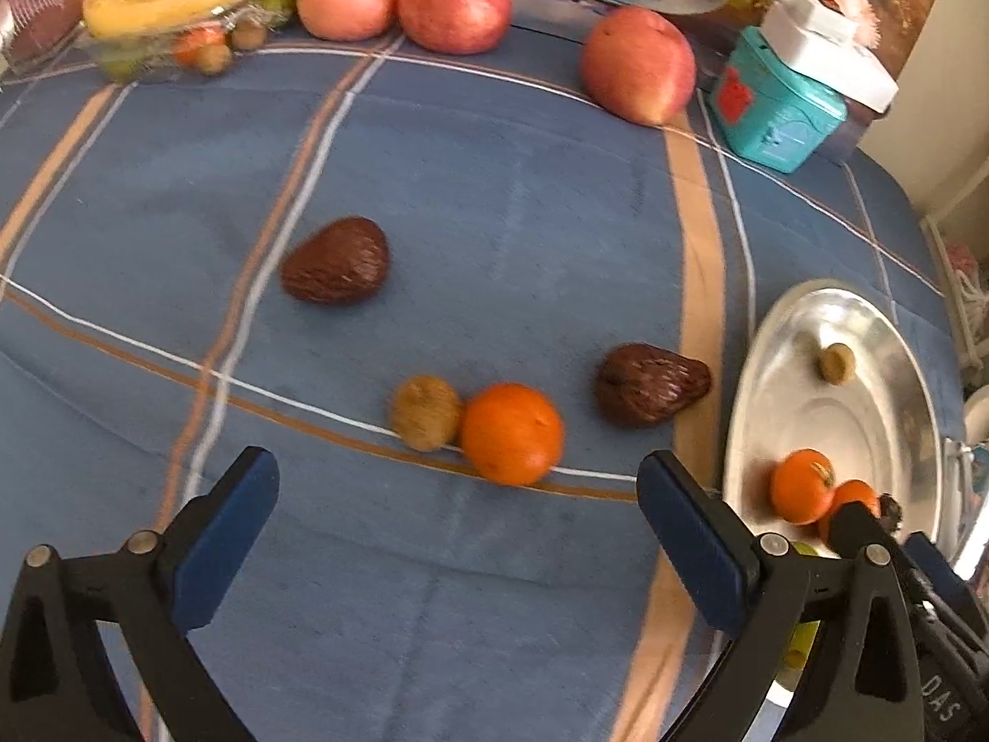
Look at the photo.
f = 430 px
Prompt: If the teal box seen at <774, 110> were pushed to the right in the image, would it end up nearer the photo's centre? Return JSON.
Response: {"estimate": "no"}

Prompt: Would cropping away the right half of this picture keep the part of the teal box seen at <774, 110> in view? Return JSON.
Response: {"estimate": "no"}

